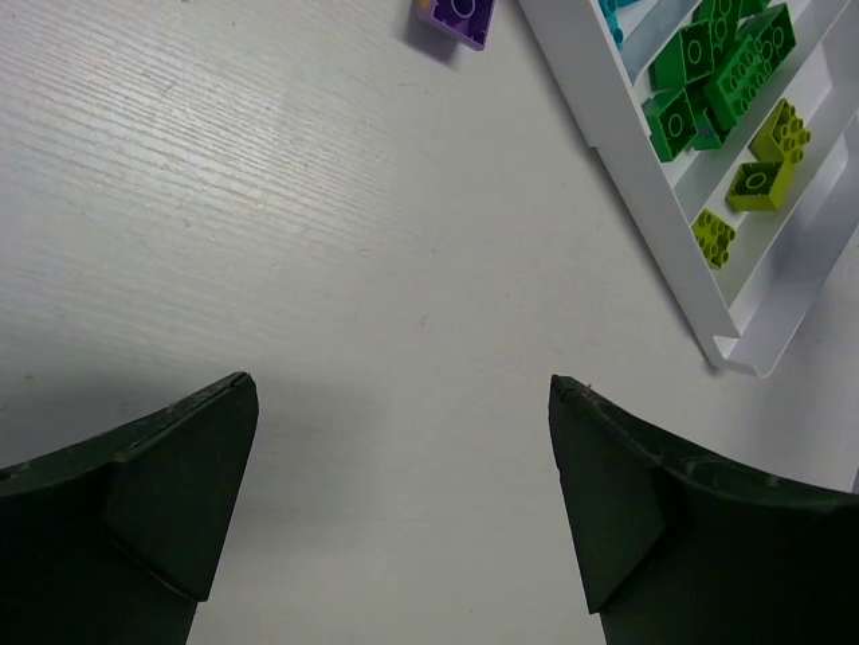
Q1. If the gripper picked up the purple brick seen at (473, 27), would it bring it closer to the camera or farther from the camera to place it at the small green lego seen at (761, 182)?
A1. farther

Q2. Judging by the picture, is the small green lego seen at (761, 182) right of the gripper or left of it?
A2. right

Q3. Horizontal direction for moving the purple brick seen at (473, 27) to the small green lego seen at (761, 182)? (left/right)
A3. right

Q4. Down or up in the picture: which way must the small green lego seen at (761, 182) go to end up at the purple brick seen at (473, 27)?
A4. up

